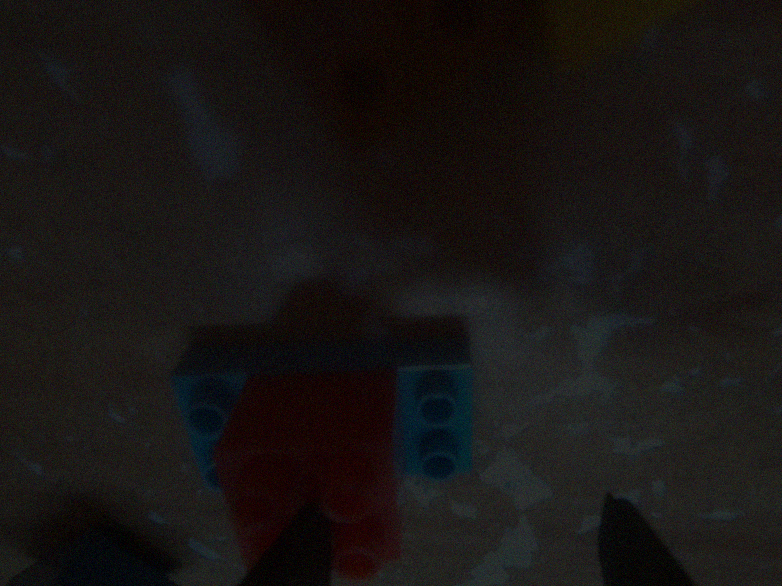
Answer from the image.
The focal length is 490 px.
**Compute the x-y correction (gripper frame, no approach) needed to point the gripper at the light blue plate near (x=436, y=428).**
left: 0.004 meters, up: 0.007 meters

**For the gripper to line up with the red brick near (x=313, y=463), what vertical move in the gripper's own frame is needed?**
up: 0.014 meters

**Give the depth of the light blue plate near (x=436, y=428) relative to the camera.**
around 0.106 meters

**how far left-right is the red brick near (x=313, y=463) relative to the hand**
left: 0.026 meters

